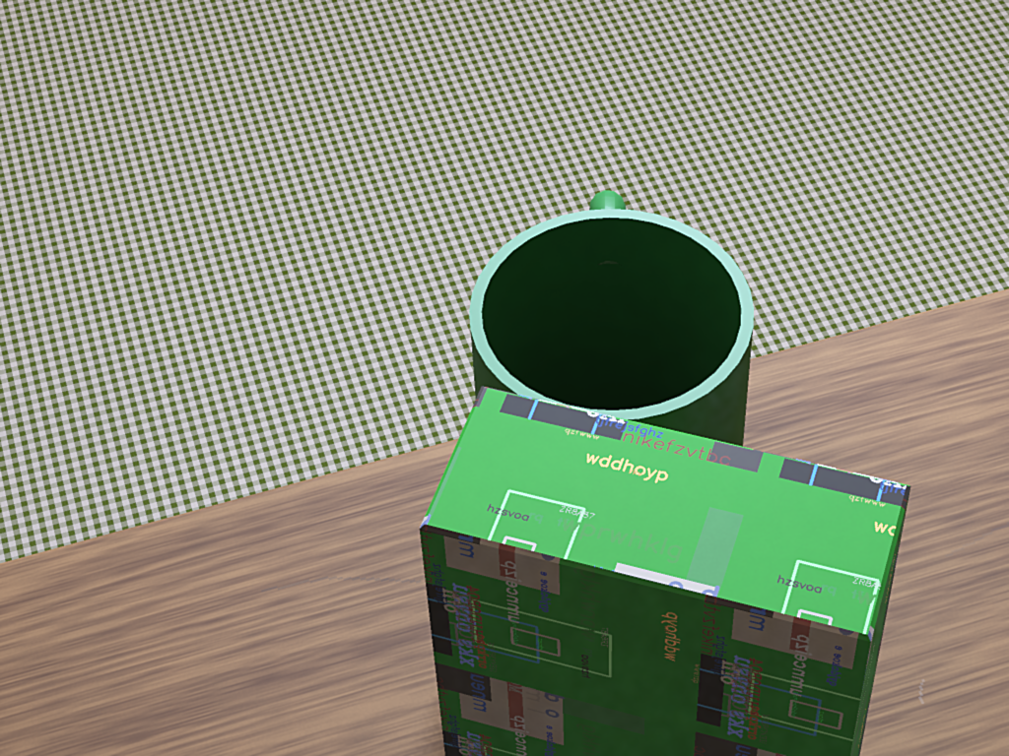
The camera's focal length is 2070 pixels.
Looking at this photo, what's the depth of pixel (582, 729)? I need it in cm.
42.0 centimetres
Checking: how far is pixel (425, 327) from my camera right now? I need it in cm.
154.7 centimetres
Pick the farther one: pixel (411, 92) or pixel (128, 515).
pixel (411, 92)
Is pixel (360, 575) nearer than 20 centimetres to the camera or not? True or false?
false
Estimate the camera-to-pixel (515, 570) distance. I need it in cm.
38.3 centimetres
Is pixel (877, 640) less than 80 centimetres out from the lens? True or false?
true
